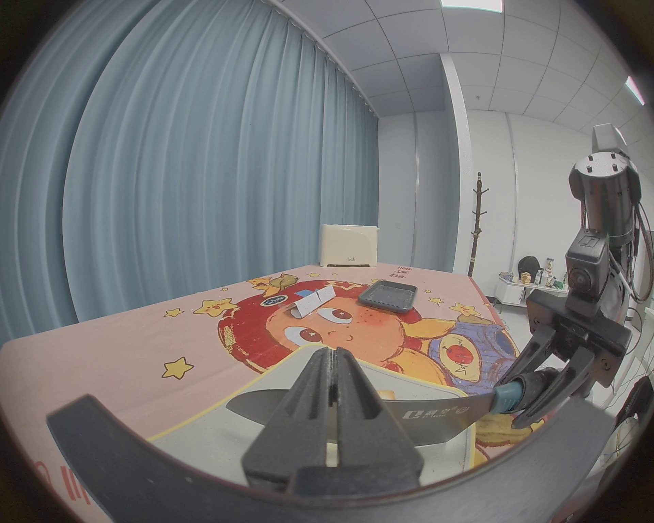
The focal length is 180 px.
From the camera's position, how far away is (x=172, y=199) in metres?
0.61

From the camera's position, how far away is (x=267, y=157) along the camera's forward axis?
96.7 cm

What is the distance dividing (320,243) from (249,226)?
1.847 ft

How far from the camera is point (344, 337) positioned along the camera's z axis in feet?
0.78

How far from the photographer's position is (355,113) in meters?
1.83

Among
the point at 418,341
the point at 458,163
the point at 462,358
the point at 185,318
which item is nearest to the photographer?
the point at 462,358

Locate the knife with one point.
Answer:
[421,415]

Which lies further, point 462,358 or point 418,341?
point 418,341

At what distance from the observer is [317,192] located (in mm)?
1445

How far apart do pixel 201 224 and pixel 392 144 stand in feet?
9.86

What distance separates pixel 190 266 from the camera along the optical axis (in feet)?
2.39

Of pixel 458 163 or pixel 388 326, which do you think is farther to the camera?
pixel 458 163

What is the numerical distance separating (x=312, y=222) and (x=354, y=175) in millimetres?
996

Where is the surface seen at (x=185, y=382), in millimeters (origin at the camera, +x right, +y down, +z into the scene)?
(-143, 124, 127)

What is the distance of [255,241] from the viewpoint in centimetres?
105.2

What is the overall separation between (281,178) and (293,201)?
188 millimetres

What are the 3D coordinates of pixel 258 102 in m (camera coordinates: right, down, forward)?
(-0.428, -0.999, 0.840)

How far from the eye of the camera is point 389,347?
213mm
